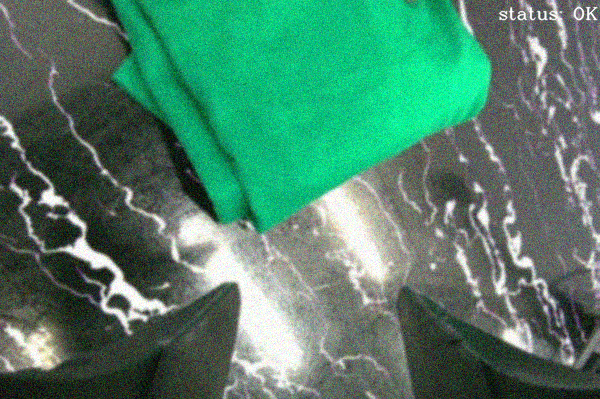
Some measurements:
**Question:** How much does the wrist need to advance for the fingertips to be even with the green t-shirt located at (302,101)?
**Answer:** approximately 12.8 cm

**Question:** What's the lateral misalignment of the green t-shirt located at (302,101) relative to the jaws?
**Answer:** left 1.1 cm

